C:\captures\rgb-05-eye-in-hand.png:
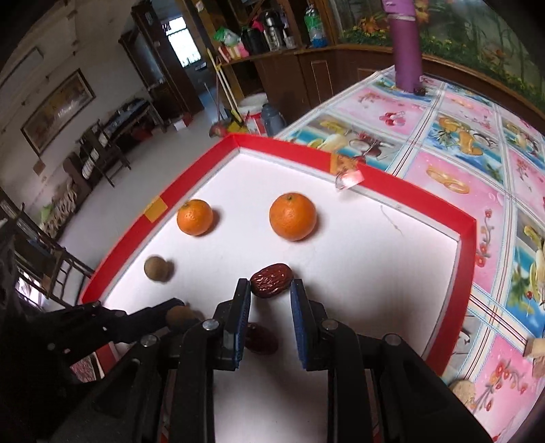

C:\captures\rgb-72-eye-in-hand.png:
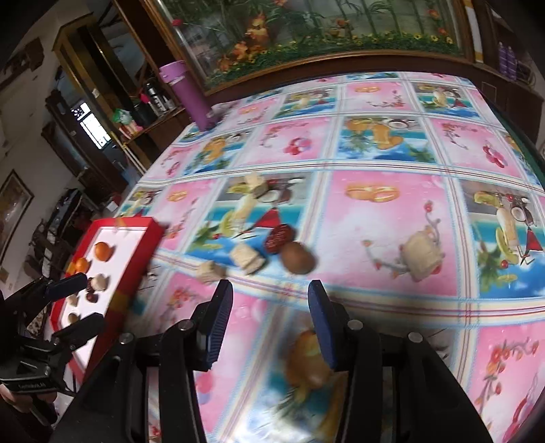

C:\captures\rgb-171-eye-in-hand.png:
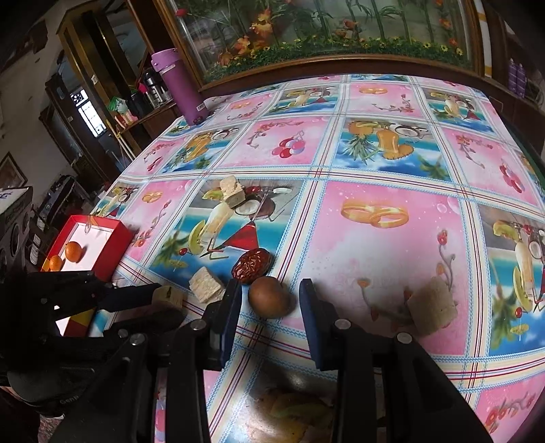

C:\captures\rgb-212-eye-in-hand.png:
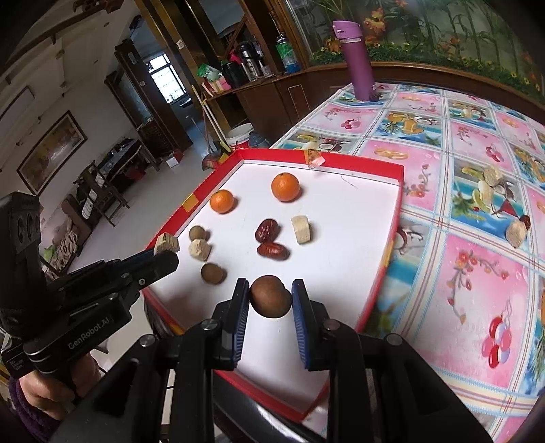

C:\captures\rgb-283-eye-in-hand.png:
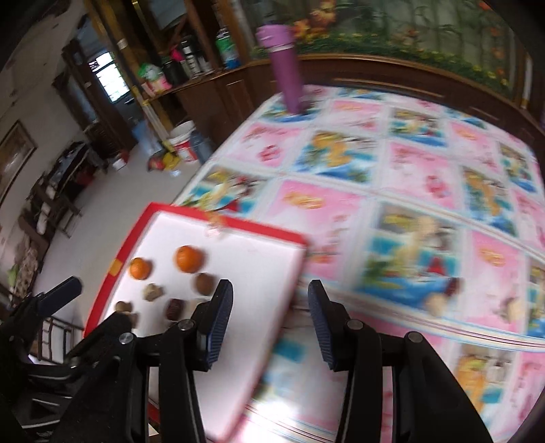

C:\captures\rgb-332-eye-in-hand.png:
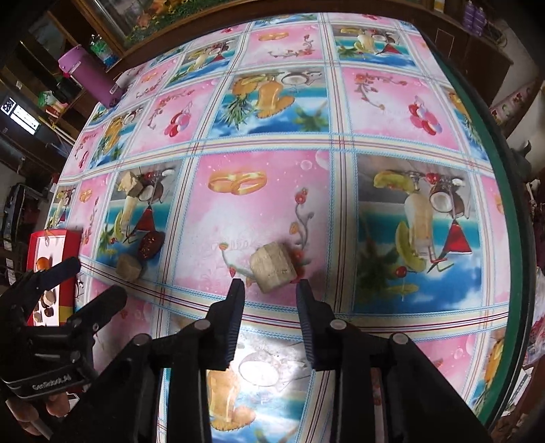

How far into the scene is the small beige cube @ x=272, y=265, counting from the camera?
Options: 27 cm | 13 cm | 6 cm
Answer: 13 cm
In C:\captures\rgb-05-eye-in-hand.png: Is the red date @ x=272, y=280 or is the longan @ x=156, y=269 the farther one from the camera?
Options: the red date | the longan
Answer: the longan
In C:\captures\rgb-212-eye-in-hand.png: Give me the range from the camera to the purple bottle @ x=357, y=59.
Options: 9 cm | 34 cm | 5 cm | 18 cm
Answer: 34 cm
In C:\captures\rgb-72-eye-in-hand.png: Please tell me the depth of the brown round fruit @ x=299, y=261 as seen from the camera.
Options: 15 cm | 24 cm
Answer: 15 cm
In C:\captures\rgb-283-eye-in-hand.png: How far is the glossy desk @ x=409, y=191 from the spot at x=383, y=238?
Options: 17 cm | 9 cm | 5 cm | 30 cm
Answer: 9 cm
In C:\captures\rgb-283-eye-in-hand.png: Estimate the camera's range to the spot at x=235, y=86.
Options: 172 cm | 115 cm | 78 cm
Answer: 115 cm
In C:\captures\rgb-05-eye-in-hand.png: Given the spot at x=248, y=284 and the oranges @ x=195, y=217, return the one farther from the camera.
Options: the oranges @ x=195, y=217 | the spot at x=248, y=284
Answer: the oranges @ x=195, y=217
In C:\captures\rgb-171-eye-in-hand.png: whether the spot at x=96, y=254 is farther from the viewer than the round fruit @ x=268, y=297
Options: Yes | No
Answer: Yes
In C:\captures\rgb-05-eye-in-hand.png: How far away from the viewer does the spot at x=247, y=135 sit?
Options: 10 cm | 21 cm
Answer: 21 cm
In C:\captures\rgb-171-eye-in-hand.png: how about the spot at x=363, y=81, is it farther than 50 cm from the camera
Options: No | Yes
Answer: No
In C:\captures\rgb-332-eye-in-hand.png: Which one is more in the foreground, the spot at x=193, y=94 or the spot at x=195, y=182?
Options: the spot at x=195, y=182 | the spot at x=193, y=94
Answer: the spot at x=195, y=182
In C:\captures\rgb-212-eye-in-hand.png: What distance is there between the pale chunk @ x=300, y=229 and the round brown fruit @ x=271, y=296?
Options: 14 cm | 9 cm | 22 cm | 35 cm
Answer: 9 cm
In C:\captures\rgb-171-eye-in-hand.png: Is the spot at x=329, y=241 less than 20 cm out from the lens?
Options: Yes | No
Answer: Yes
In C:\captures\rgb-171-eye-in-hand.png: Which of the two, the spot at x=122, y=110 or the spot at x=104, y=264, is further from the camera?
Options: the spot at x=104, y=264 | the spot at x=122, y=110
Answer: the spot at x=122, y=110
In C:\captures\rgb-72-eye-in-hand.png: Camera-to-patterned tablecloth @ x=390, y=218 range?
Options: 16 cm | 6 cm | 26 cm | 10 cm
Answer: 16 cm
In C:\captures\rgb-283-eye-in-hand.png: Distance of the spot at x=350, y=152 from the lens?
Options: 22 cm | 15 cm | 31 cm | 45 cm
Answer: 31 cm
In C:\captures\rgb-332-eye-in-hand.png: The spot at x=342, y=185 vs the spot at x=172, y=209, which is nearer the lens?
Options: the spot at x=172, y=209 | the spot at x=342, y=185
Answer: the spot at x=342, y=185
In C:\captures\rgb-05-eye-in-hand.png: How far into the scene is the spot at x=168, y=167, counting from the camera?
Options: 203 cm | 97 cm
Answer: 203 cm
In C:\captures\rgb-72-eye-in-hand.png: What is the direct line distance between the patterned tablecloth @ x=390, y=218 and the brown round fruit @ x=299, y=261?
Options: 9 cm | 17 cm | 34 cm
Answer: 9 cm
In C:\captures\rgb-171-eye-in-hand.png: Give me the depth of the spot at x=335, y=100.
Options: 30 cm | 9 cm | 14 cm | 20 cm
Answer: 30 cm
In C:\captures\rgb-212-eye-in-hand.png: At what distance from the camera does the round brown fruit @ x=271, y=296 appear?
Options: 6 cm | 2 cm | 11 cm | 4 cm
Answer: 11 cm
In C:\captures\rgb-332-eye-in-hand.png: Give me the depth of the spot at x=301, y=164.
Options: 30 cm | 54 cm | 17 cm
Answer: 17 cm
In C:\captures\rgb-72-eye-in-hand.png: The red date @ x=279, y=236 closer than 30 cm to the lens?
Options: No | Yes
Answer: Yes
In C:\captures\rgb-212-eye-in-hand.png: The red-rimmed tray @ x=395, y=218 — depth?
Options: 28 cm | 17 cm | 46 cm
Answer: 17 cm
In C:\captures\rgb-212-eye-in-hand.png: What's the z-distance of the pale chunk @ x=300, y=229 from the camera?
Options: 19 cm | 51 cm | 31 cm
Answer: 19 cm
